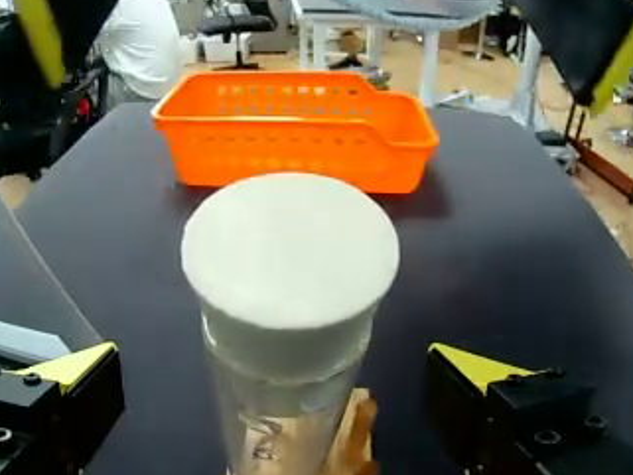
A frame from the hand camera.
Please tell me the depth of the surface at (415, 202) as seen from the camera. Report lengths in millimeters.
439mm
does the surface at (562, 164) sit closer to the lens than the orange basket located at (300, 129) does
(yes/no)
No
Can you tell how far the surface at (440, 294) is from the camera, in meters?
0.336m
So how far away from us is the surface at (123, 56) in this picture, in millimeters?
1457mm
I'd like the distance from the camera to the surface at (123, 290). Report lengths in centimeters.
32.4cm
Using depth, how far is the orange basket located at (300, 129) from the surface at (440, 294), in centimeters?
19.7cm
